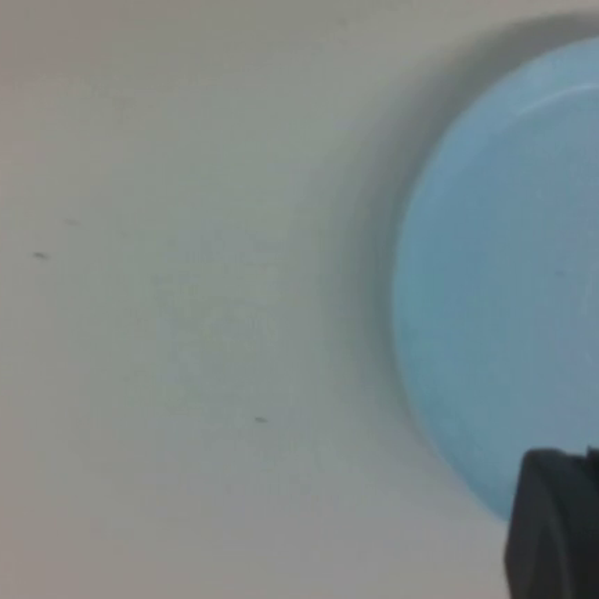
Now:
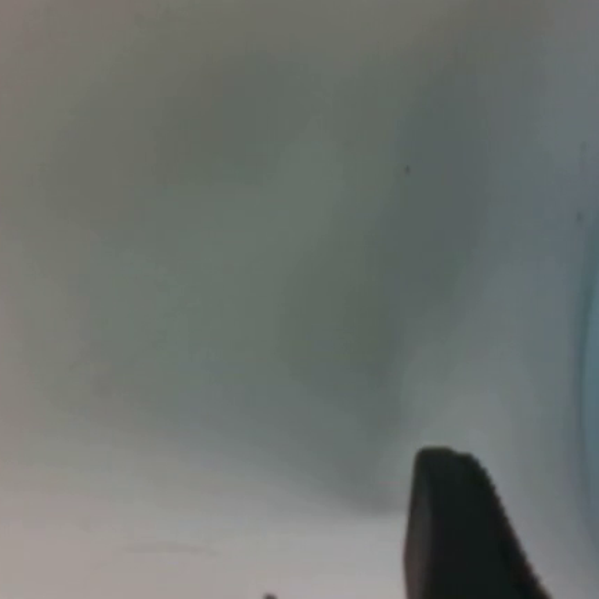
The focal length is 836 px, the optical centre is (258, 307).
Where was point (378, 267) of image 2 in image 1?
[264, 283]
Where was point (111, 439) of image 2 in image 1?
[165, 350]
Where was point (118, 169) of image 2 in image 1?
[164, 252]
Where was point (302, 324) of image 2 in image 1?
[236, 305]
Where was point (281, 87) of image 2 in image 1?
[222, 221]
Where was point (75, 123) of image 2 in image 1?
[149, 237]
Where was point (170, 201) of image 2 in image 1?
[183, 262]
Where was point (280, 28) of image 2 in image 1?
[220, 201]
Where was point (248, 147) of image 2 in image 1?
[211, 242]
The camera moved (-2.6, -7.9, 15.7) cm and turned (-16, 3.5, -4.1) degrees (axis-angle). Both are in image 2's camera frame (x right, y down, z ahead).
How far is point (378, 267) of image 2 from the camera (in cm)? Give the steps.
Same point in image 1: (264, 283)
Lens distortion: small
With the camera's turn undone = (264, 283) rotated by (16, -3.5, 4.1) degrees = (222, 40)
Shift in y = 40 - 267 = -227 px
Pixels from centre = 40 - 307 = -267 px
Depth = (focal length * move down - pixels from centre * move ahead) / shift = (836 * (-7.9) - (-267) * 15.7) / (-227) = (-6604.4 - (-4191.9)) / (-227) = -2412.5 / (-227) = 10.6 cm
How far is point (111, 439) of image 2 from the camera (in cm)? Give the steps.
Same point in image 1: (165, 350)
Lens distortion: small
With the camera's turn undone = (165, 350) rotated by (16, -3.5, 4.1) degrees = (115, 104)
Shift in y = 104 - 439 = -335 px
Pixels from centre = 104 - 307 = -203 px
Depth = (focal length * move down - pixels from centre * move ahead) / shift = (836 * (-7.9) - (-203) * 15.7) / (-335) = (-6604.4 - (-3187.1)) / (-335) = -3417.3 / (-335) = 10.2 cm
